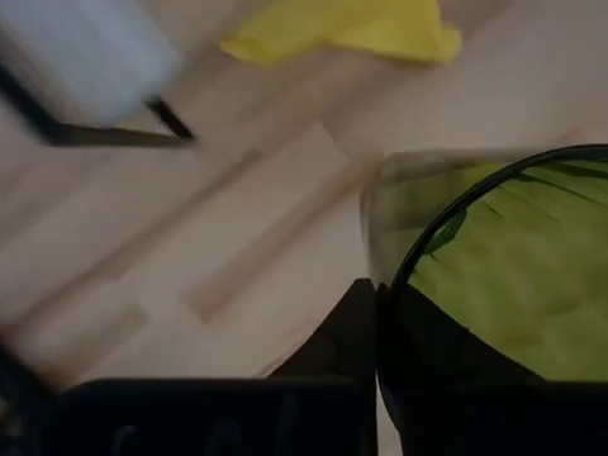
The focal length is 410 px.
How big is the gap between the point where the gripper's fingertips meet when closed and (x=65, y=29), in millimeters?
158

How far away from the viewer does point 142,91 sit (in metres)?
0.172

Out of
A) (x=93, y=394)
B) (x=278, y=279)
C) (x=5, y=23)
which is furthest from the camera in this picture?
(x=278, y=279)

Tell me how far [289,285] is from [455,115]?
19.3 cm

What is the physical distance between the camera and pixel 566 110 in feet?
1.047

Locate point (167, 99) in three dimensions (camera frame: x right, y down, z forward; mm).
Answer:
(-99, -94, 313)

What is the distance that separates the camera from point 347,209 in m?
0.332

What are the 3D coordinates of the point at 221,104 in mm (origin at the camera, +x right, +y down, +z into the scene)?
(-61, -92, 315)

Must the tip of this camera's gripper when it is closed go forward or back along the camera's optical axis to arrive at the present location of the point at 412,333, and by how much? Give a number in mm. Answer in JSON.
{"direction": "back", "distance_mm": 34}

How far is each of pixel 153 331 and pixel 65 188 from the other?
0.129 m

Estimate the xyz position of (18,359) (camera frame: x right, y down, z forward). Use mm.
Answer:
(-228, 105, 350)

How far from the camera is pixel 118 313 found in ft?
1.131

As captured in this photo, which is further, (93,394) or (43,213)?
(43,213)

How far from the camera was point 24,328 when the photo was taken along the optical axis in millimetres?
345

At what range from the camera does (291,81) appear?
312 millimetres

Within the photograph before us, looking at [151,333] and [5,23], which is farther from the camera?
[151,333]

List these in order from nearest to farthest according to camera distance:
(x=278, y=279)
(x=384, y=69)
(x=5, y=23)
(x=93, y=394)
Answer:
(x=93, y=394) < (x=5, y=23) < (x=384, y=69) < (x=278, y=279)

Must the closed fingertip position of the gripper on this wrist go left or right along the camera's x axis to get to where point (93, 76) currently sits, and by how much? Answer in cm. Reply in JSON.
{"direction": "left", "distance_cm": 10.4}

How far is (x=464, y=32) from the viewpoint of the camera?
1.007 feet

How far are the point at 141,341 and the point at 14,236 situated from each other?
12.3 cm

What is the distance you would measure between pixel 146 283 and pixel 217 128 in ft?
0.444

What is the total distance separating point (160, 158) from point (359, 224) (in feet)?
0.529

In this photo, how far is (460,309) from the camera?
0.139m

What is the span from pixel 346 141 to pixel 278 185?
0.064 meters

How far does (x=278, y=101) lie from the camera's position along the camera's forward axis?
0.315 m

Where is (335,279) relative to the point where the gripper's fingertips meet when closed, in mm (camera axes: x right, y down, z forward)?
(5, 23, 236)

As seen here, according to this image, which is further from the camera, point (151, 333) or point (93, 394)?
point (151, 333)
